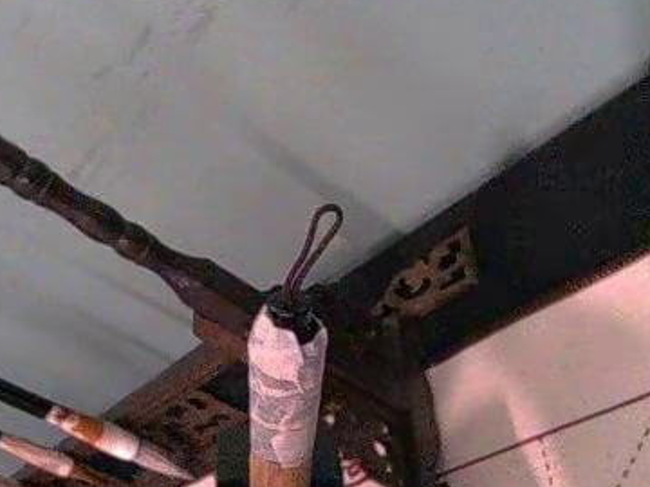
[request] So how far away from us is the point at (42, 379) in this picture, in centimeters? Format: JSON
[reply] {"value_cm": 52.6}
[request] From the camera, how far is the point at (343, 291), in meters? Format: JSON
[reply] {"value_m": 0.433}
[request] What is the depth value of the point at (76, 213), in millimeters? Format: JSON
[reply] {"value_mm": 228}
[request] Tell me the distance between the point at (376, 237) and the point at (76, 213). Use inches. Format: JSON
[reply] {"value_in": 8.7}
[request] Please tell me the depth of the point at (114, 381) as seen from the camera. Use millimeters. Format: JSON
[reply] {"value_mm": 526}
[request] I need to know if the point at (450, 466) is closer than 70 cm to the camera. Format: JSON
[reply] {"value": true}
